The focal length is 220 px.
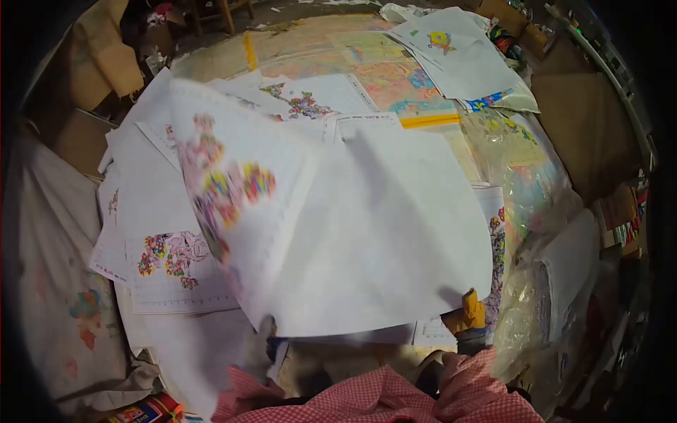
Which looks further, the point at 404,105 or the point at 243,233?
the point at 404,105

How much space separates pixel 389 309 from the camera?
0.37 m

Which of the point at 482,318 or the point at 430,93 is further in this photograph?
the point at 430,93

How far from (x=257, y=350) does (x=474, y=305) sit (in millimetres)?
372

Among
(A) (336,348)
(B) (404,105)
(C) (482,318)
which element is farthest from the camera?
(B) (404,105)

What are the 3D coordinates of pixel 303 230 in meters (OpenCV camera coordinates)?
(-0.063, 0.026, 0.502)

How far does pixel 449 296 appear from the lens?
334mm

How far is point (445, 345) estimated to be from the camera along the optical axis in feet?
1.60

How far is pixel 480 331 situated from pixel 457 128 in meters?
0.72

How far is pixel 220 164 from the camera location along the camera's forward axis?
322 mm

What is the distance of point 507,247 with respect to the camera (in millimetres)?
572

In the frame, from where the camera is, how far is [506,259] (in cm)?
55.9

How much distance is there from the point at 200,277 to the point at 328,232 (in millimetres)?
338

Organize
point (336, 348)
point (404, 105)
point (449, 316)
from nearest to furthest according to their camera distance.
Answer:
point (449, 316) < point (336, 348) < point (404, 105)

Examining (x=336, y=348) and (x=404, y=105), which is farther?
(x=404, y=105)

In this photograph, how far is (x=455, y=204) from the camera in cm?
41.5

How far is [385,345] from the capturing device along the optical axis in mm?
489

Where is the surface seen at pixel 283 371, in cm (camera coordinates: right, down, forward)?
(-12.5, 40.4, 46.5)

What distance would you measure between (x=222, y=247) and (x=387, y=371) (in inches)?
14.38

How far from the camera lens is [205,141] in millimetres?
316

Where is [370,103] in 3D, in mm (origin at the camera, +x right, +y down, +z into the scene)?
(139, -412, 687)

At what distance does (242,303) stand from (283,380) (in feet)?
1.05

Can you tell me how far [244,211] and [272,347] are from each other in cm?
25.1
